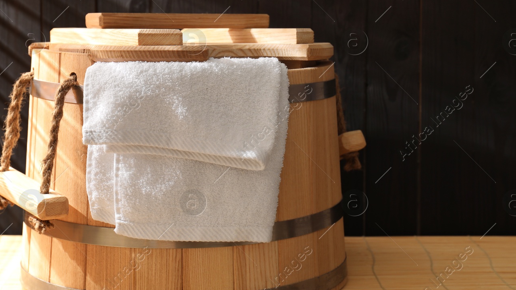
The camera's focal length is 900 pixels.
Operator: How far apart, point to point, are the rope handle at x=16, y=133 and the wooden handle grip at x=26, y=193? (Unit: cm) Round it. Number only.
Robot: 13
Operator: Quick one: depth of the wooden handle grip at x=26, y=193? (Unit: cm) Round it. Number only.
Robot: 99
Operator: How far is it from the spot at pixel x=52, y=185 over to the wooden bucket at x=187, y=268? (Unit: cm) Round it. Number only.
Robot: 18
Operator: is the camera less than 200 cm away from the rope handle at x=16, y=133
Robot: Yep.
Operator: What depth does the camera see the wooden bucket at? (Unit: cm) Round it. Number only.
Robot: 100
